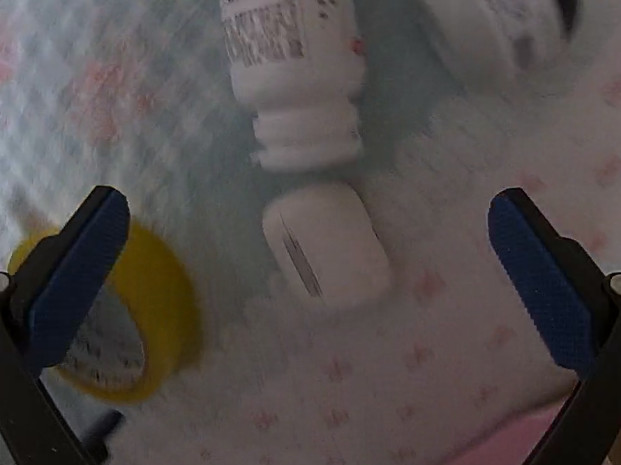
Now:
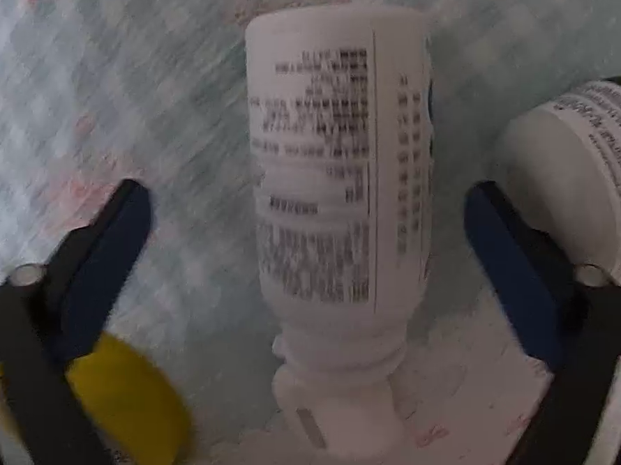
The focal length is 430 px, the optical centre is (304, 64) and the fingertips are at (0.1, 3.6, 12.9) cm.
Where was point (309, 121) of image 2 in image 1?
out of view
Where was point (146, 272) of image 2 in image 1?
[151, 135]
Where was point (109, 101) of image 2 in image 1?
out of view
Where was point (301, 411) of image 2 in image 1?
[289, 243]
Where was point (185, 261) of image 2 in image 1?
[182, 116]
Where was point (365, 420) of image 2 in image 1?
[347, 245]
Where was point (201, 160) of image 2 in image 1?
[190, 26]
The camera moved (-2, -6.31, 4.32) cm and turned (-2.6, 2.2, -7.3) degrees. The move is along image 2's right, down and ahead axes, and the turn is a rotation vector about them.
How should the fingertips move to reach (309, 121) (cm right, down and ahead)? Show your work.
Match in image 1: out of view, so can't triangulate
Depth by eye ≈ 9.9 cm
Right of the camera = (x − centre x) × depth / focal length = (309 − 304) × 9.9 / 430 = 0.1 cm
Down from the camera = (y − centre y) × depth / focal length = (121 − 64) × 9.9 / 430 = 1.3 cm
Offset = (right, down, depth) − fingertips = (0.1, 1.3, 9.9) − (0.1, 3.6, 12.9) = (0.0, -2.3, -3.0) cm
Between the fingers? no
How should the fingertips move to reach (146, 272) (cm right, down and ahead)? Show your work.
Match in image 1: (151, 135)
Lens distortion: too large to triangulate
Depth by eye ≈ 13.5 cm
Right of the camera ≈ -5.7 cm
Down from the camera ≈ 7.5 cm
Offset = (right, down, depth) − fingertips = (-5.7, 7.5, 13.5) − (0.1, 3.6, 12.9) = (-5.8, 3.9, 0.6) cm
Between the fingers? no
